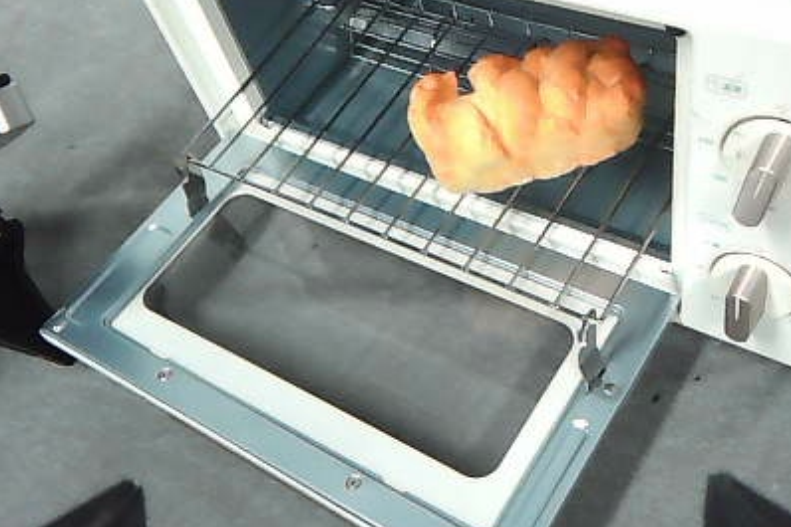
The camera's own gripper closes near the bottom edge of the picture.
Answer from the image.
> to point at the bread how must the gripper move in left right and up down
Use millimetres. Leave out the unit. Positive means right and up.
(59, 2)
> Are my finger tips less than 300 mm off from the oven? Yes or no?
No
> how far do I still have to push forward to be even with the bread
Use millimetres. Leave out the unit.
301
